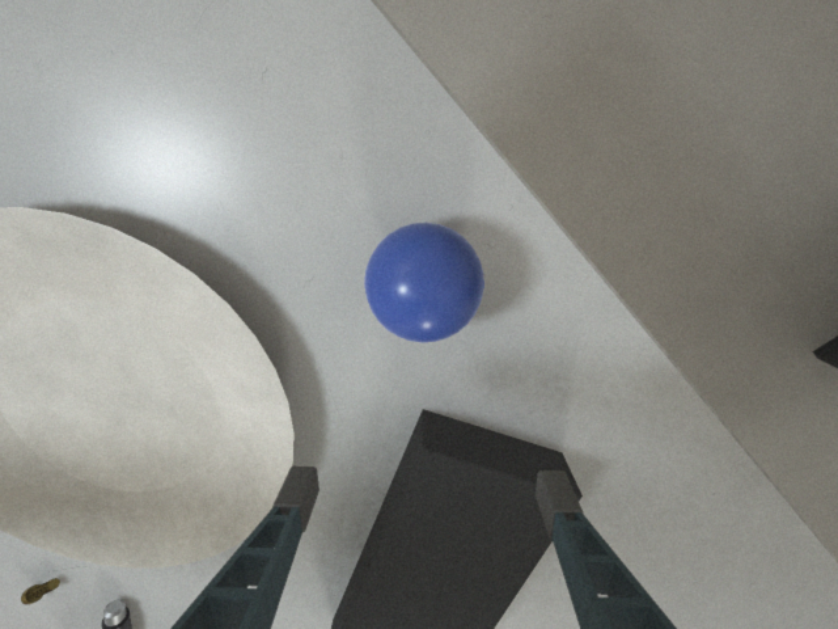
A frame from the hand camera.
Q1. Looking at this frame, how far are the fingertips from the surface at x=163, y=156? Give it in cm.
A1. 19.9 centimeters

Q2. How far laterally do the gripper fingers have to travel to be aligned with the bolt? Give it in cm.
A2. left by 29.8 centimeters

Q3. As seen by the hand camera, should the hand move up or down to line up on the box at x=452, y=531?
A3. down

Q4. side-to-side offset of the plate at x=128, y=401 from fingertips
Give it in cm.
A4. left by 18.6 centimeters

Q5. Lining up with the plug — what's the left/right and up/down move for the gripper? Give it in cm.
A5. left by 23.9 centimeters; down by 21.9 centimeters

